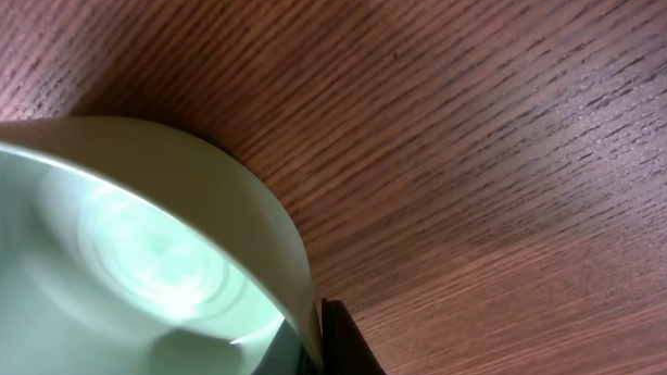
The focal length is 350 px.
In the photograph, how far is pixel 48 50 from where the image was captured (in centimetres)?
8.7

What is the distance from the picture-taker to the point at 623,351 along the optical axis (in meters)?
0.134

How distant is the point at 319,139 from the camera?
3.81 inches

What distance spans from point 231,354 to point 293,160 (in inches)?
3.27

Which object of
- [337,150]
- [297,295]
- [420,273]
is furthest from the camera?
[420,273]

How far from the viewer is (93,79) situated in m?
0.090

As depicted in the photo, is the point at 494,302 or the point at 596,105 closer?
the point at 596,105

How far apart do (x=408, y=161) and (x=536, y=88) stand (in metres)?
0.036

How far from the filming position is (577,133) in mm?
94

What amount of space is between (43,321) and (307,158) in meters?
0.105

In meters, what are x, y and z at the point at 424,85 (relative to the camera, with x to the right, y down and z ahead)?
(0.023, -0.026, 0.089)

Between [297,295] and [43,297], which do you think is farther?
[43,297]

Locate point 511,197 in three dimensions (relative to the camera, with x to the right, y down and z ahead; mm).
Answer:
(52, 3, 104)

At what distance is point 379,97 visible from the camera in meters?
0.091

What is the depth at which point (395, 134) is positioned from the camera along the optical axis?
0.314 feet

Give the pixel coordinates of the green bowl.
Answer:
[146,263]

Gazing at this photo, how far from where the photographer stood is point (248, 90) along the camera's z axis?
0.298 feet

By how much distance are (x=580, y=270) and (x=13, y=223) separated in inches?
7.07
